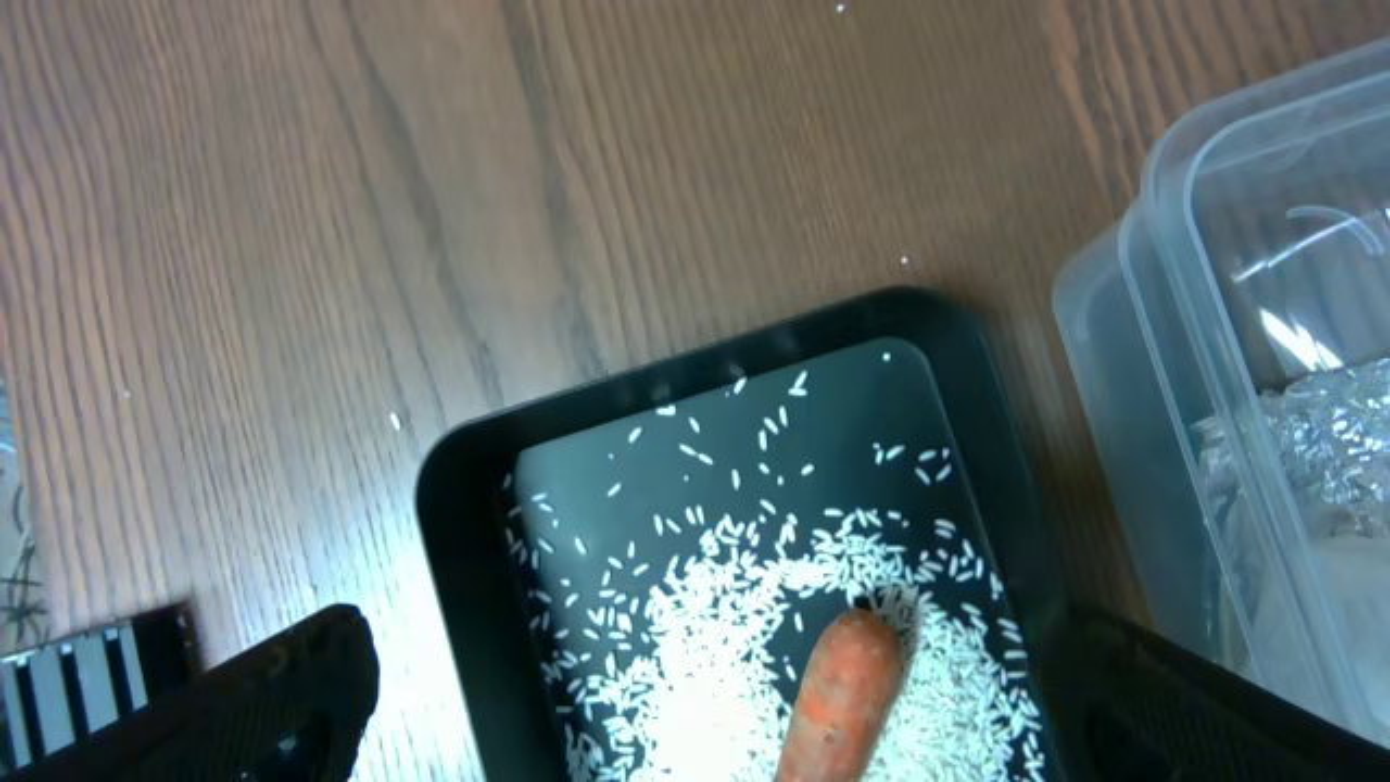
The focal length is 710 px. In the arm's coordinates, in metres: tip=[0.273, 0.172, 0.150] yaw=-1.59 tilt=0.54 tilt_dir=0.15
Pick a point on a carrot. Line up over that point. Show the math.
Carrot: pixel (852, 674)
Spot straight below the gripper: (740, 520)
Error right in the picture ≈ 0.036 m
Error up in the picture ≈ -0.044 m
Picture right, in the arm's axes = (cos(yaw), sin(yaw)) = (cos(-1.59), sin(-1.59)) = (-0.019, -1.000)
Picture up, in the arm's axes = (-sin(yaw), cos(yaw)) = (1.000, -0.019)
Move = error right × picture right + error up × picture up = 0.036 × (-0.019, -1.000) + (-0.044) × (1.000, -0.019) = (-0.045, -0.035) m
Target = tip + move = (0.273, 0.172) + (-0.045, -0.035) = (0.228, 0.137) m
Length of the move = √((-0.045)² + (-0.035)²) = 0.057 m
Already lined up (within 0.02 m)? 0.057 ≥ 0.02, so no
